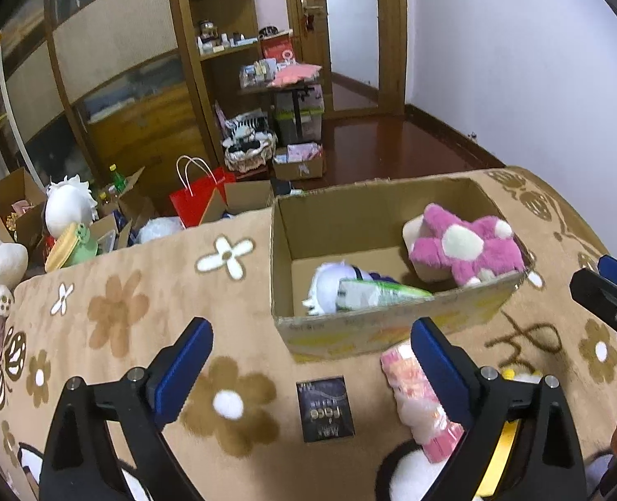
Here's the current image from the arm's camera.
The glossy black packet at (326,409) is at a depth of 20 cm.
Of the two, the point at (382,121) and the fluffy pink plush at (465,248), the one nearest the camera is the fluffy pink plush at (465,248).
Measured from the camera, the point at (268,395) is 23 cm away.
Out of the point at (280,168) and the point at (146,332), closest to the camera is the point at (146,332).
